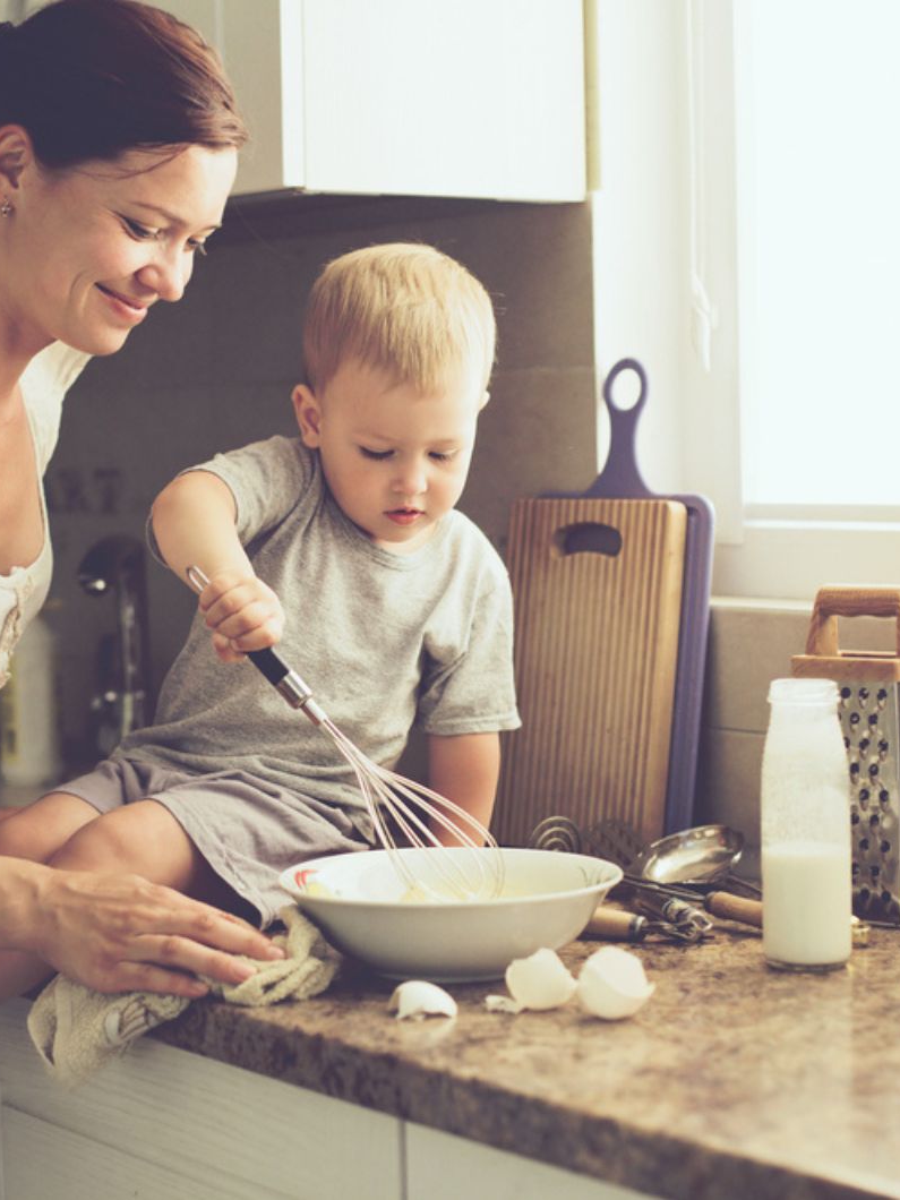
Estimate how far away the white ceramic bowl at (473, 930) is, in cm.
116.3
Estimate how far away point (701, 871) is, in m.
1.431
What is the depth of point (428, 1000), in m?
1.119
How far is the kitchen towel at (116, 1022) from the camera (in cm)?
119.4
